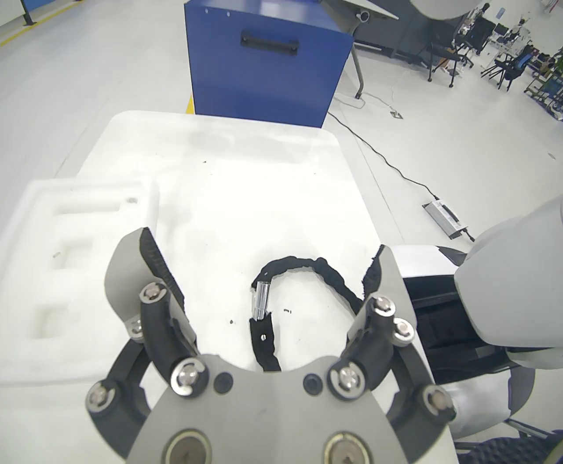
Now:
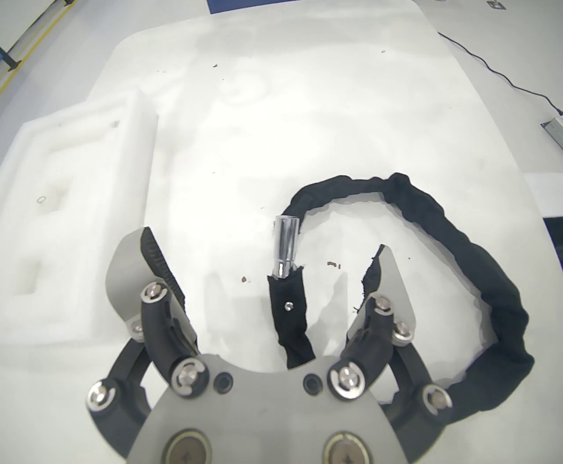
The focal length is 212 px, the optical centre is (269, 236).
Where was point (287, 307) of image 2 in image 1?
[262, 338]
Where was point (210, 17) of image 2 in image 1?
[198, 118]
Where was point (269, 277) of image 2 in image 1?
[250, 319]
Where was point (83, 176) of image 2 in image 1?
[101, 240]
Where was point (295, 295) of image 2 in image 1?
[267, 331]
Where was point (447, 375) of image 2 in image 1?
hidden
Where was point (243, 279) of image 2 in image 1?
[231, 321]
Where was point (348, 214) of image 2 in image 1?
[295, 279]
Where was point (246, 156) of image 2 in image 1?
[229, 235]
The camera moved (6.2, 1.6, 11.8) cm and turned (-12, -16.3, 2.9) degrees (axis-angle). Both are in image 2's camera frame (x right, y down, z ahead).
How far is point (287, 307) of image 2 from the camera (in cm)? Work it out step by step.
In image 1: (262, 338)
Lens distortion: small
With the camera's turn undone = (262, 338) rotated by (12, 16.3, -2.9) degrees = (326, 289)
Disparity in x = 326 - 287 = 39 px
Pixels from centre = 326 - 269 = 57 px
Depth = (focal length × move right - pixels from centre × move ahead) / disparity = (212 × 6.2 - 57 × 11.8) / 39 = (1314.4 - 672.6) / 39 = 641.8 / 39 = 16.5 cm
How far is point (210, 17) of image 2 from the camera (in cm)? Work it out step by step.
In image 1: (198, 118)
Lens distortion: too large to triangulate
Depth by eye ≈ 39.2 cm
